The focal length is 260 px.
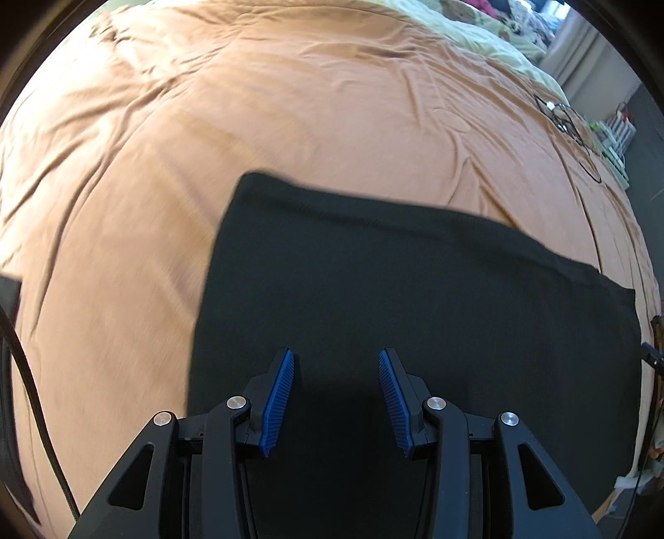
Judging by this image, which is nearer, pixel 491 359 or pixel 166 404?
pixel 166 404

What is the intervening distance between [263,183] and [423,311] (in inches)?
5.36

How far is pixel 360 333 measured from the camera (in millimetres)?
134

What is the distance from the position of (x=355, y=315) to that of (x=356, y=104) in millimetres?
229

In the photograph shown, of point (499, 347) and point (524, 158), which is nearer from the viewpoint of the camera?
point (499, 347)

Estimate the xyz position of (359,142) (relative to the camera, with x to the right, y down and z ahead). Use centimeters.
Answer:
(2.2, -12.8, 20.0)

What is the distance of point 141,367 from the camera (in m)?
0.12

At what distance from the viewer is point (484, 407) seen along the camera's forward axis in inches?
4.85

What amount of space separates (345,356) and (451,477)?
88mm

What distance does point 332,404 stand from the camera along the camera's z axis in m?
0.12

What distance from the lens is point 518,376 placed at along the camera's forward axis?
12.9cm

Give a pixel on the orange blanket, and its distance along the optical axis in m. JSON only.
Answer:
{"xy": [290, 124], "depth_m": 0.199}

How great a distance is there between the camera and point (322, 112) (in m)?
0.21

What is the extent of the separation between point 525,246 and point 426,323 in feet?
0.40

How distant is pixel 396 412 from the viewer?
81 millimetres

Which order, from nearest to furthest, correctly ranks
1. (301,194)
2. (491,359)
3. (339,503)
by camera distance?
(339,503)
(491,359)
(301,194)

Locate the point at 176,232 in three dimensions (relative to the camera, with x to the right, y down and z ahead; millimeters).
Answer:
(-107, -37, 147)

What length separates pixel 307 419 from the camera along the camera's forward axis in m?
0.12
